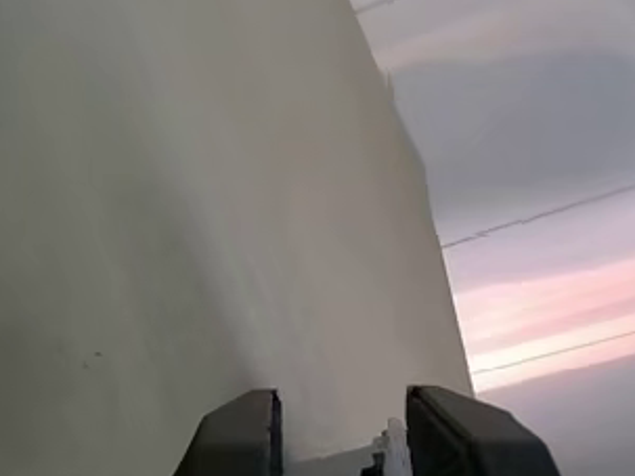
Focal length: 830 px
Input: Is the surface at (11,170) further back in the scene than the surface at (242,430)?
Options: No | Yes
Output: Yes
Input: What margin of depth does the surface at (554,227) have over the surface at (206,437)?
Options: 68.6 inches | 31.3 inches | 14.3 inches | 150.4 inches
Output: 31.3 inches
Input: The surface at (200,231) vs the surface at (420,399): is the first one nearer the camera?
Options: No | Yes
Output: No
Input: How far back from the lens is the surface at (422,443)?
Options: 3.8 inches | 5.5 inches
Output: 3.8 inches
